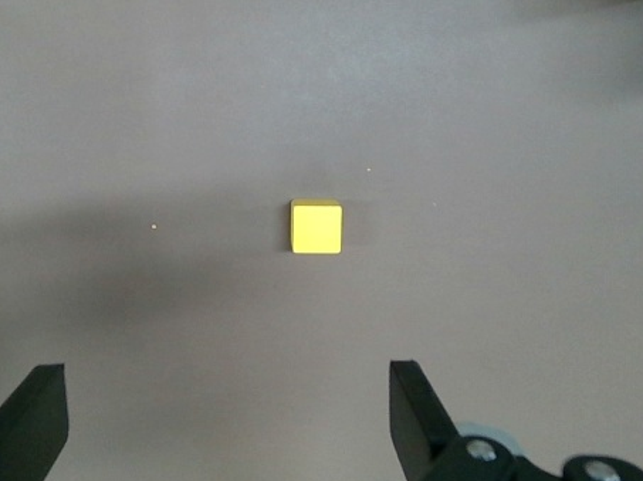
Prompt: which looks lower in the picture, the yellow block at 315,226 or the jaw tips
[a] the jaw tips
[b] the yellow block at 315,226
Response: [a] the jaw tips

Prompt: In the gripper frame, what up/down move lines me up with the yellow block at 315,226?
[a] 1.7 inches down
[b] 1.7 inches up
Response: [a] 1.7 inches down

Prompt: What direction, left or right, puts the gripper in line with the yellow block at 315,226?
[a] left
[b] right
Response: [b] right

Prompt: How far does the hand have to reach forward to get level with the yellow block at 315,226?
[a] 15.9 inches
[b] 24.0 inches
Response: [a] 15.9 inches

